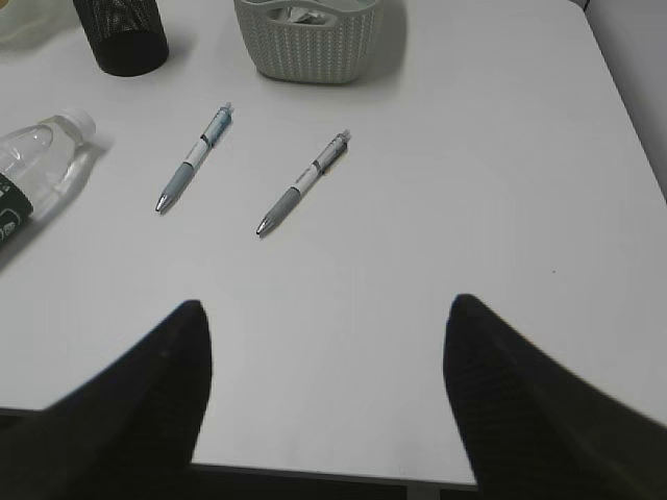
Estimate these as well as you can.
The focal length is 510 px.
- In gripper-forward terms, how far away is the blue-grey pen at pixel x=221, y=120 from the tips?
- 40.3 cm
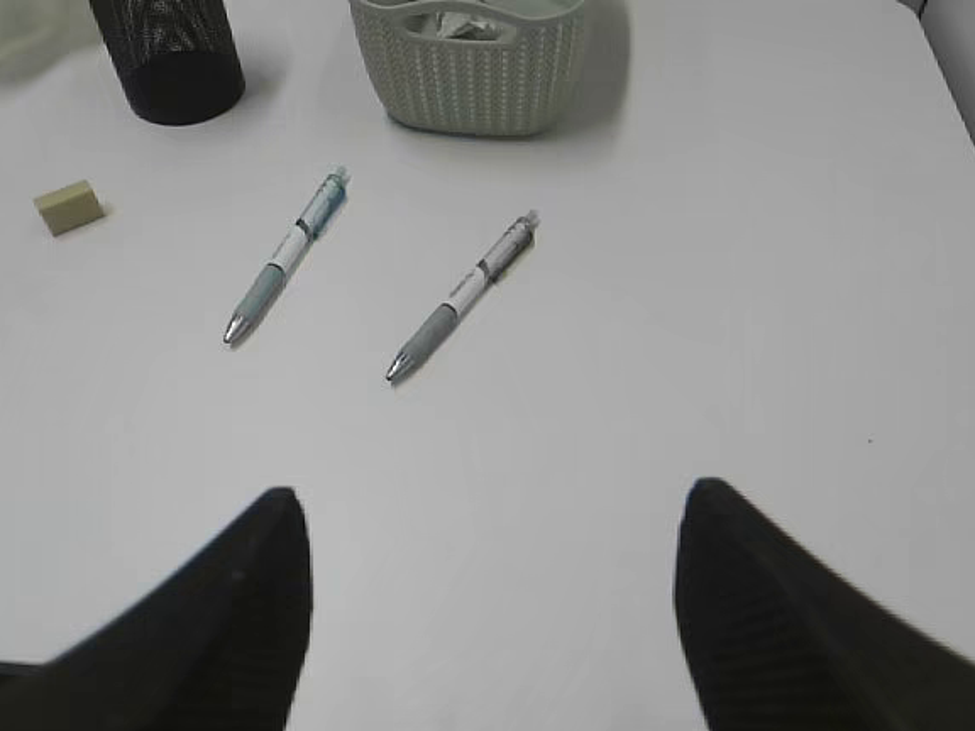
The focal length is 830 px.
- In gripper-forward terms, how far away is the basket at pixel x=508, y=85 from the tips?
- 42.8 cm
